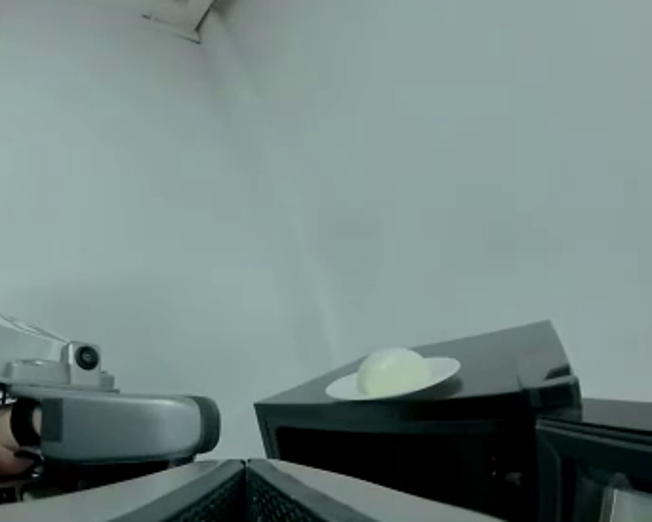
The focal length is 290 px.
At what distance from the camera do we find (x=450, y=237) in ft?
2.342

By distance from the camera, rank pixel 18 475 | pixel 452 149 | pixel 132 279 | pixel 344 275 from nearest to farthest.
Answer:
pixel 18 475
pixel 132 279
pixel 452 149
pixel 344 275

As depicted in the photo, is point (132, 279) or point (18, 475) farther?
point (132, 279)

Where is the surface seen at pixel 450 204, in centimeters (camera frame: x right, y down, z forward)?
(30.1, -13.9, 71.6)

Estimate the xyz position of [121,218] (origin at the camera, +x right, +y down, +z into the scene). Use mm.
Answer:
(-527, -138, 645)

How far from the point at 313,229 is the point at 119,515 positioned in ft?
2.931

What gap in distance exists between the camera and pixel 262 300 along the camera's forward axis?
871mm

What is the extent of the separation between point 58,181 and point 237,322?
0.635 metres

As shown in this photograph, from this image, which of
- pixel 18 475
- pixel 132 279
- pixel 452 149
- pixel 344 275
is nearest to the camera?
pixel 18 475

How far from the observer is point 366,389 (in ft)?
0.967

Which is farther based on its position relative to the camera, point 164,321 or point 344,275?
point 344,275

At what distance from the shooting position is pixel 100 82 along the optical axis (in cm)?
75.9

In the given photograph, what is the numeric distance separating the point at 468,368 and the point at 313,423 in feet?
0.615

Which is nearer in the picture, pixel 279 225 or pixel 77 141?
pixel 77 141

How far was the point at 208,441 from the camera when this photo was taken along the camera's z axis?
88mm

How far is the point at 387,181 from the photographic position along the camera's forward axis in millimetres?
807

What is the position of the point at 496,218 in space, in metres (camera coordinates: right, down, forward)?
(0.386, -0.105, 0.655)

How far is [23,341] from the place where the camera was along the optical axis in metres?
0.101

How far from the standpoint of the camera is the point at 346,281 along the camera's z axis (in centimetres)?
85.0

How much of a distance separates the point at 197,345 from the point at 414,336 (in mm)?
564

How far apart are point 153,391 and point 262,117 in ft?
3.333

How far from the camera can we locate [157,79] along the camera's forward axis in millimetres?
955

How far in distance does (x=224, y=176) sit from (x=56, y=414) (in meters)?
1.000
